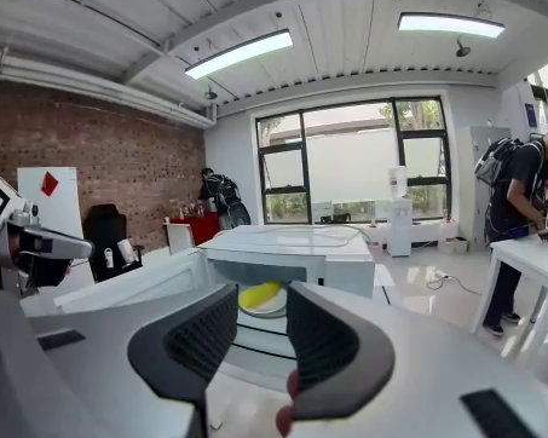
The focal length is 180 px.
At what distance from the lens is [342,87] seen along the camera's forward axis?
247.2 cm

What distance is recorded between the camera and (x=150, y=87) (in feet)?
6.950

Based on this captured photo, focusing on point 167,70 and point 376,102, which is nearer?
point 167,70

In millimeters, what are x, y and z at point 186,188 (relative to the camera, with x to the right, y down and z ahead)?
(-1671, -569, 3234)

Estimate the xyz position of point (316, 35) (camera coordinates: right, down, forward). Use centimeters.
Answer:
(53.3, -212.6, 149.8)

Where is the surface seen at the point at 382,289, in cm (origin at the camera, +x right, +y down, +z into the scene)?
(40.6, 27.2, 62.0)

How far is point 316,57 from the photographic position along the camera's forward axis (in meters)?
1.932

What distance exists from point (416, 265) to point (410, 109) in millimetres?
2639

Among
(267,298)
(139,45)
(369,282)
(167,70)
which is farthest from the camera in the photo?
(167,70)

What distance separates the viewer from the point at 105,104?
5.277ft

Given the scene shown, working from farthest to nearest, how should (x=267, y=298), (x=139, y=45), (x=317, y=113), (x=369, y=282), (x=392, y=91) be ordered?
(x=317, y=113) → (x=392, y=91) → (x=139, y=45) → (x=267, y=298) → (x=369, y=282)

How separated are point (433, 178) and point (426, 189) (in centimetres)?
23.9

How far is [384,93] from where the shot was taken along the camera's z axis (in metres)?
2.409

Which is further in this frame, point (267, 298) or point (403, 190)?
point (403, 190)

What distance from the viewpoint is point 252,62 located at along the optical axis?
78.75 inches

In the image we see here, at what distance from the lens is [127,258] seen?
1.800 m

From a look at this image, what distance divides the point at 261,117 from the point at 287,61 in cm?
151.8

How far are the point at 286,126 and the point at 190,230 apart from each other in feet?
8.689

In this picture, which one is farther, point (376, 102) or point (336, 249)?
point (376, 102)

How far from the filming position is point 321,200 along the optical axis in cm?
343.0

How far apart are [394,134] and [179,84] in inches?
149.32

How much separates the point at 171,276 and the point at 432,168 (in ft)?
12.983

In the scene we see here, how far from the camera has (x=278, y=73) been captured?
2326 mm
